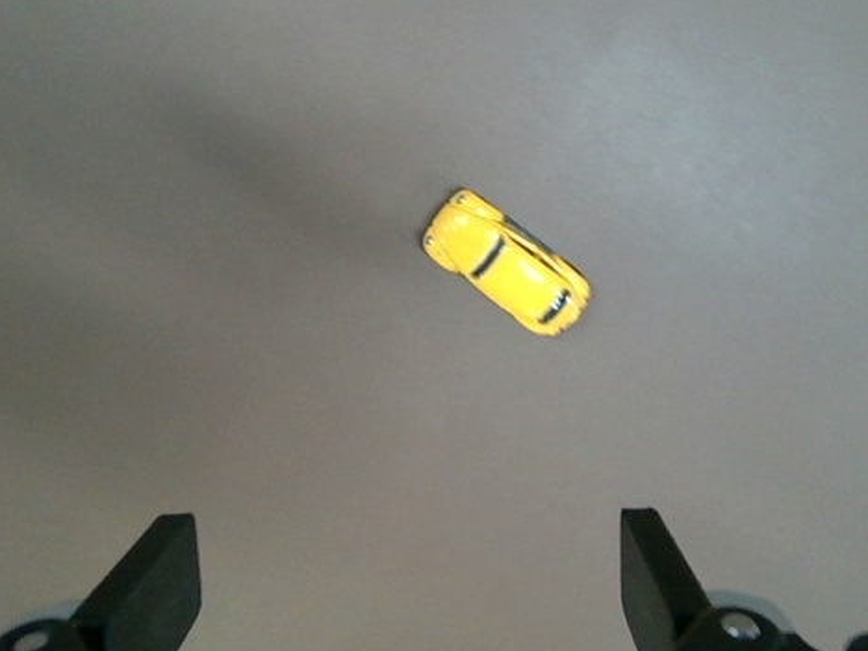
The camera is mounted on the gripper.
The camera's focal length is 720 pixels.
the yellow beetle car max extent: 0.103 metres.
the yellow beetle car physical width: 0.043 metres.
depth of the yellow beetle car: 0.409 metres.
